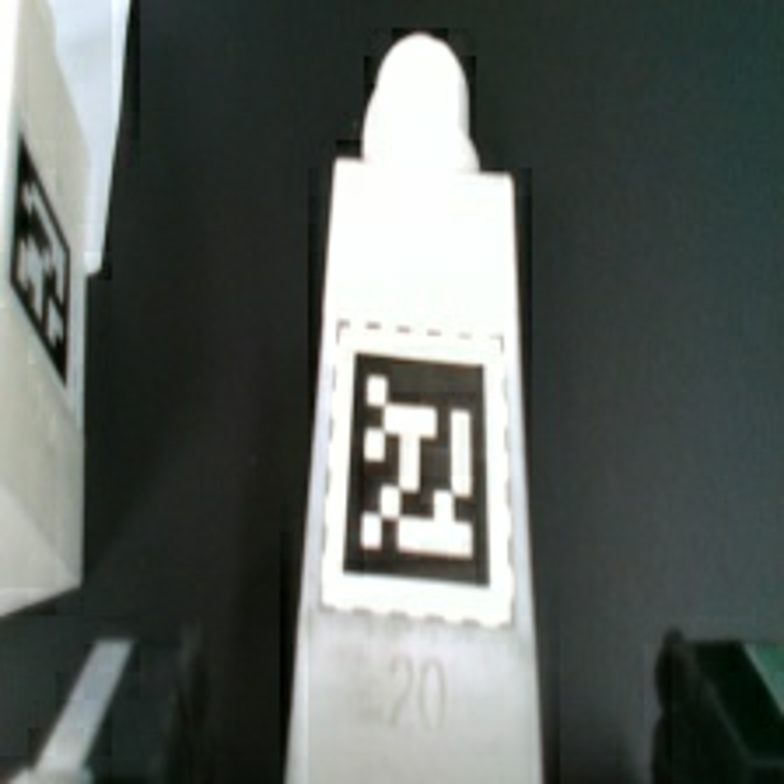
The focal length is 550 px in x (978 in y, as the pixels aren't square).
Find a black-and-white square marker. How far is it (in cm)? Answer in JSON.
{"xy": [418, 509], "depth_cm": 7.5}
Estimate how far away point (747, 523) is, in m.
0.109
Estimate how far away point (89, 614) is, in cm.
10.0
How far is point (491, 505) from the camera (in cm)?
7.5
